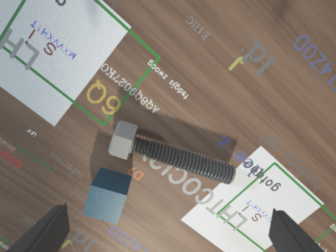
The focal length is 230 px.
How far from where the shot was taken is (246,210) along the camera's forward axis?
20.7 centimetres

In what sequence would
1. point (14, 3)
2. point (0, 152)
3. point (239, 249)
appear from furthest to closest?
1. point (239, 249)
2. point (0, 152)
3. point (14, 3)

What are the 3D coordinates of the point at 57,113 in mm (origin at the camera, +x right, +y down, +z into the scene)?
(-85, -9, 179)

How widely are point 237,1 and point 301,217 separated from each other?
0.19m

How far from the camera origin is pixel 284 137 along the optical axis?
186 mm

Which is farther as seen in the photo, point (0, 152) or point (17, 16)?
point (0, 152)

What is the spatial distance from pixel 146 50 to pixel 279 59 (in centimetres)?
9.6

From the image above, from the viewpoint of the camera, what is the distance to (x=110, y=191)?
16.9 centimetres

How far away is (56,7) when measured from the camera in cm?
15.7

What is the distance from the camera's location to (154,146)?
171mm

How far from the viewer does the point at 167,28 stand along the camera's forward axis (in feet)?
0.53

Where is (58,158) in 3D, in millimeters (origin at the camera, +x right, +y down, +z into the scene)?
(-89, 26, 191)

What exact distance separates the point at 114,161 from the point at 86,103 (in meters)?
0.05

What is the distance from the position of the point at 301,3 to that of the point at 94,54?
145 millimetres

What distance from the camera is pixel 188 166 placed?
0.17 m

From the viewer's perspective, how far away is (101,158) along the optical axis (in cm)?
19.1

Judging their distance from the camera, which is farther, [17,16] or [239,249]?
[239,249]

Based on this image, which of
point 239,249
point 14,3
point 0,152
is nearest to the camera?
point 14,3

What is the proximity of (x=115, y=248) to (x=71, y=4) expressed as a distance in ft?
0.68

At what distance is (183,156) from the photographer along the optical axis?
0.565ft

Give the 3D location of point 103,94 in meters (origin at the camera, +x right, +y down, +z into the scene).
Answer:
(-0.048, -0.024, 0.175)

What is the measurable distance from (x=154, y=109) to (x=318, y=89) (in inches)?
4.88
